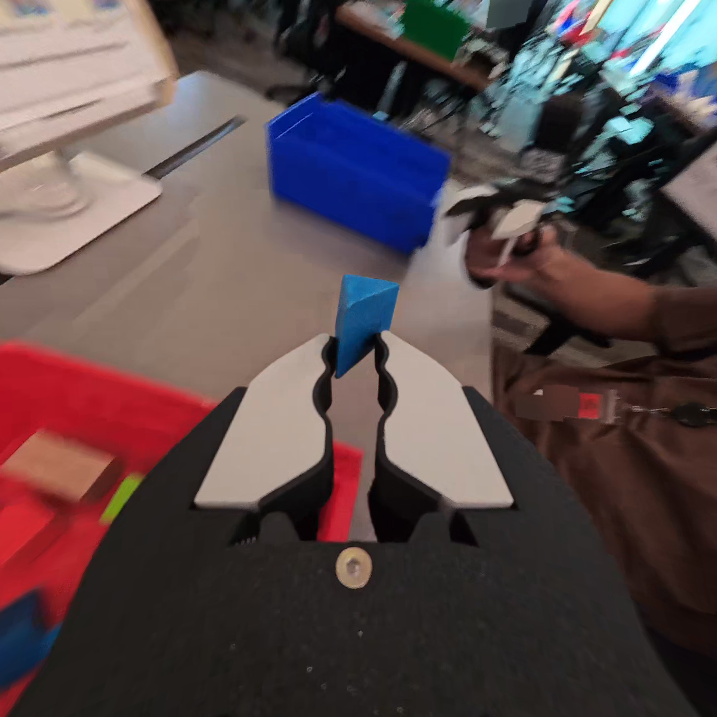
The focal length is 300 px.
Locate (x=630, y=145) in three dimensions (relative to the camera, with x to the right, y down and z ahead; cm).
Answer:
(222.4, -174.7, 246.2)

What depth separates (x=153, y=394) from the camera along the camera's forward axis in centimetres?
20.7

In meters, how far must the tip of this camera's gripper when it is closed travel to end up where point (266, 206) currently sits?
0.46

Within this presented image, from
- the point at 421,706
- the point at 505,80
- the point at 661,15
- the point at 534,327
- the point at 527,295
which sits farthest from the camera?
the point at 661,15

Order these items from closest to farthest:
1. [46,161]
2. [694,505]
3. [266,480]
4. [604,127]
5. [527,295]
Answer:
[266,480]
[694,505]
[46,161]
[527,295]
[604,127]

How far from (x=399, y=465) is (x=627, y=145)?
3.74 meters

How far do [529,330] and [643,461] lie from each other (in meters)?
1.44

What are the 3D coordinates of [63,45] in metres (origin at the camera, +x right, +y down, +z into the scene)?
(-0.277, -0.294, 0.282)

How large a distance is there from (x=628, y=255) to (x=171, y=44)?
3969 millimetres

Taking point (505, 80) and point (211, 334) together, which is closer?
point (211, 334)

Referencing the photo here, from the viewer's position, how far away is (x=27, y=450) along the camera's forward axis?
0.22 metres

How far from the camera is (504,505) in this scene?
62mm

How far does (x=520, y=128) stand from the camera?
12.327 ft

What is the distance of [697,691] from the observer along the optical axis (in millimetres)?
294

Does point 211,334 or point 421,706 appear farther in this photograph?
point 211,334

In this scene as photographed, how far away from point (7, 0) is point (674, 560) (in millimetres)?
849

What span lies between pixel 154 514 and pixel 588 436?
0.52 m

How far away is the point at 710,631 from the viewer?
0.33m

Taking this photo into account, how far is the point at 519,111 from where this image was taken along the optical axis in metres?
4.17

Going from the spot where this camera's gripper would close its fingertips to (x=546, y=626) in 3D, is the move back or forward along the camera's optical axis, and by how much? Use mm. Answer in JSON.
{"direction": "back", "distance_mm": 100}

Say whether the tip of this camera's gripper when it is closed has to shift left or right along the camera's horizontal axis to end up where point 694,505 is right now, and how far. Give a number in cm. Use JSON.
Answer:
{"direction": "right", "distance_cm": 38.2}

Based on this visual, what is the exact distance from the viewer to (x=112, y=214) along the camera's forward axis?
1.313 feet

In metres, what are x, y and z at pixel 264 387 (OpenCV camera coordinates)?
(-0.029, 0.009, 0.094)

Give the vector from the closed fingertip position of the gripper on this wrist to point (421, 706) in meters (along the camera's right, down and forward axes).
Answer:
(0.009, 0.052, -0.107)

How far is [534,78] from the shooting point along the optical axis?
14.455ft

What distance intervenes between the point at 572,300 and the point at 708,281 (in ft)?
11.81
